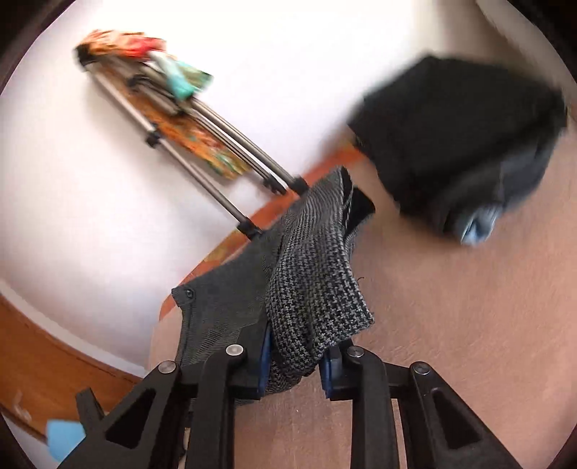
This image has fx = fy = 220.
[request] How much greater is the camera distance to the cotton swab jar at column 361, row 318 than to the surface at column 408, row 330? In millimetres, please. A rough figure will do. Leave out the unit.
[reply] no cotton swab jar visible
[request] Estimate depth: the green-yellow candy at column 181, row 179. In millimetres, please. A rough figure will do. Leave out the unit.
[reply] no green-yellow candy in this image
[request] Depth of the surface at column 148, row 336 from the viewer? In millimetres, please. A rough figure will do. Leave out the unit.
[reply] 821
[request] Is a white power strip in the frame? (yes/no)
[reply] no
[request] Camera-wise, the surface at column 278, row 286 or the surface at column 196, row 171, which is closer?
[reply] surface at column 278, row 286
[request] At which pixel can you see a folded metal rack, and how far away, in millimetres?
[reply] column 235, row 135, 254 mm
